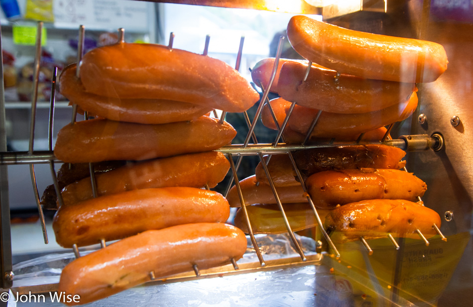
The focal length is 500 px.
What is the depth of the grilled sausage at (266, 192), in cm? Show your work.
Endpoints: (226, 197), (304, 191)
Physical size ≈ 7.8 cm
Size in the image = √((304 - 226)² + (197 - 191)²) = 78 px
Distance = focal length · physical size / size in the image = 500 · 7.8 / 78 = 50.0 cm
